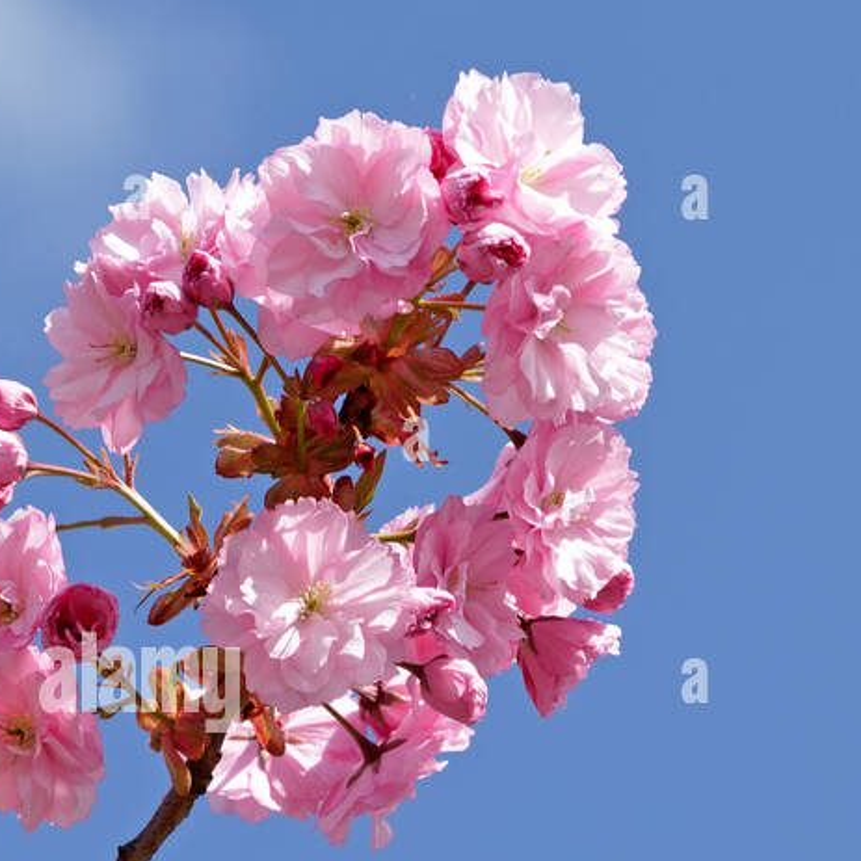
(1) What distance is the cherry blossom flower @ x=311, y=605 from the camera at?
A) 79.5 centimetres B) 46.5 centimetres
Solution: B
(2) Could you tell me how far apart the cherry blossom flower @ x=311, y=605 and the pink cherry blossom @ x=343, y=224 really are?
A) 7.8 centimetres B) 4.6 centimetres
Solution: A
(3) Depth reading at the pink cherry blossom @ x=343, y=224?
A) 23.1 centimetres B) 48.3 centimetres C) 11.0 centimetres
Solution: B
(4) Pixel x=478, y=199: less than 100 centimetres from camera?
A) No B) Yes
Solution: B
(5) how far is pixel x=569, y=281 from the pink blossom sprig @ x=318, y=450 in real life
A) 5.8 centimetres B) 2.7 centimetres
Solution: A
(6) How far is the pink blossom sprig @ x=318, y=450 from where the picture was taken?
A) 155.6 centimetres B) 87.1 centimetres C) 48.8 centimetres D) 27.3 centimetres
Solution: C
